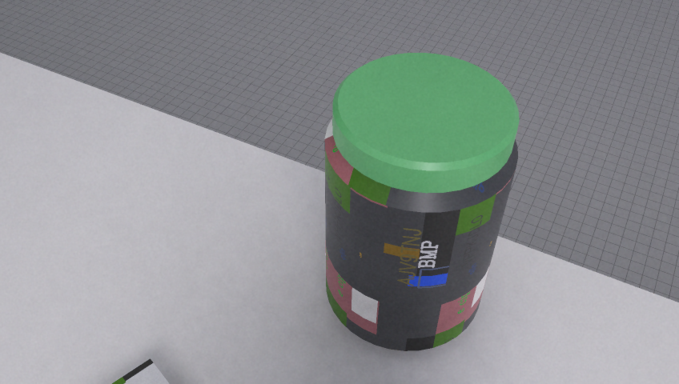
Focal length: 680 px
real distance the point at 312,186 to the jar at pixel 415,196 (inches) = 6.2
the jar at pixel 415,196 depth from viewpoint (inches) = 9.8
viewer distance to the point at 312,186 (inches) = 15.7
